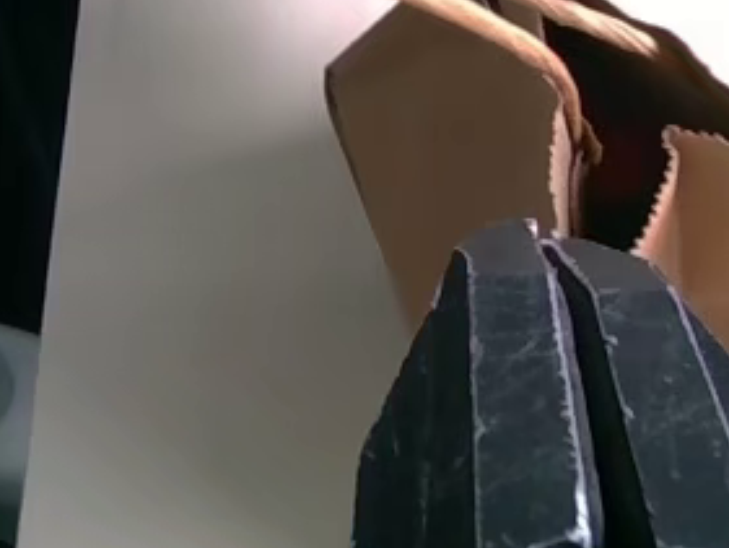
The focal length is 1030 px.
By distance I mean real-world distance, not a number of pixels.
spatial distance point (143,61) to point (37,481): 164 mm
camera-to-point (509,261) distance: 80 mm
depth to point (143,61): 383 mm
point (79,380) / point (58,515) distance: 40 mm
measured depth of point (706,349): 71 mm
